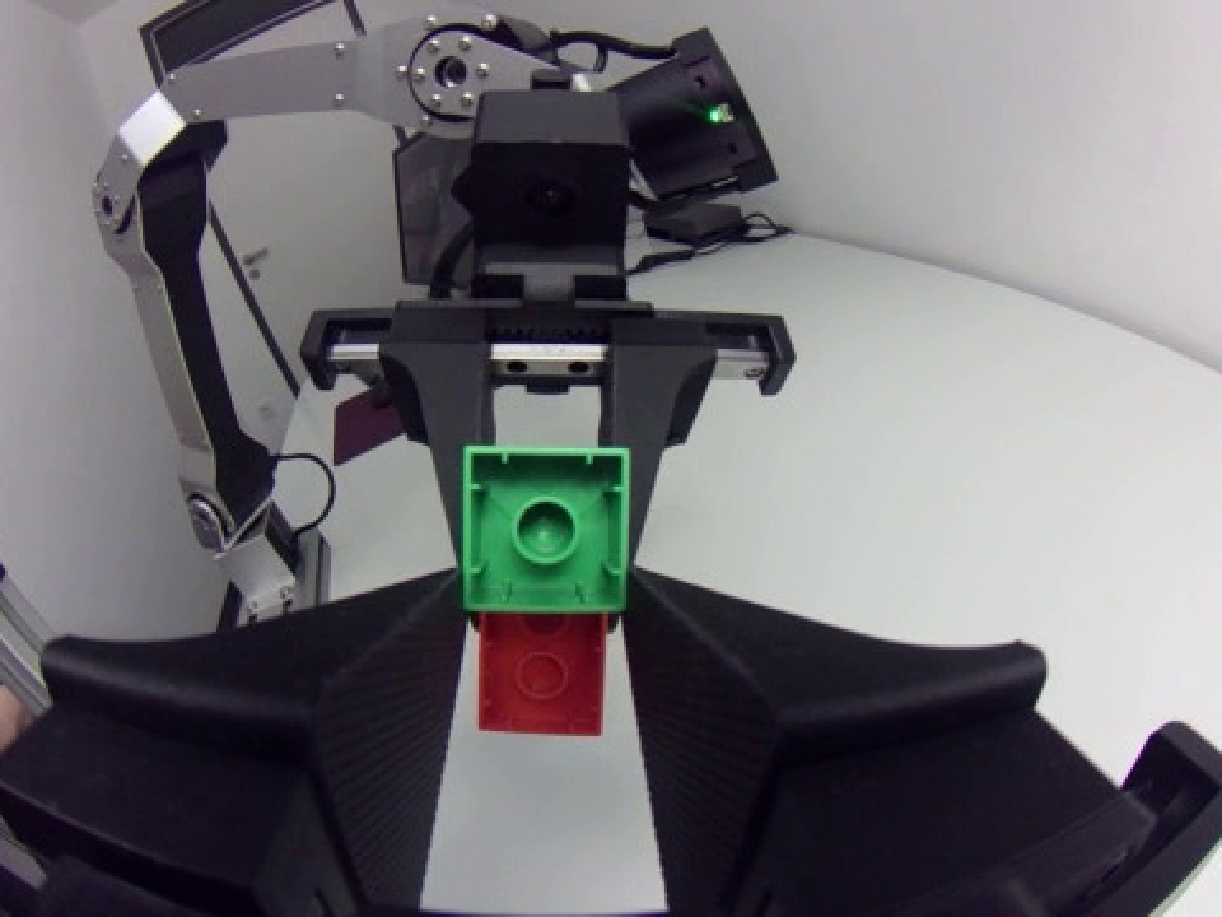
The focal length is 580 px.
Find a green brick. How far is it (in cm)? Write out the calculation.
Location: (543, 495)
Edges: (546, 449), (546, 612)
Size in pixels = 612 - 449 = 163 px
Actual size: about 3.3 cm
Depth = focal length * actual size / size in pixels = 580 * 3.3 / 163 = 11.7 cm
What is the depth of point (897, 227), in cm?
73.6
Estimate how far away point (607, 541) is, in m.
0.116
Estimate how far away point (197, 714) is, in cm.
3.5
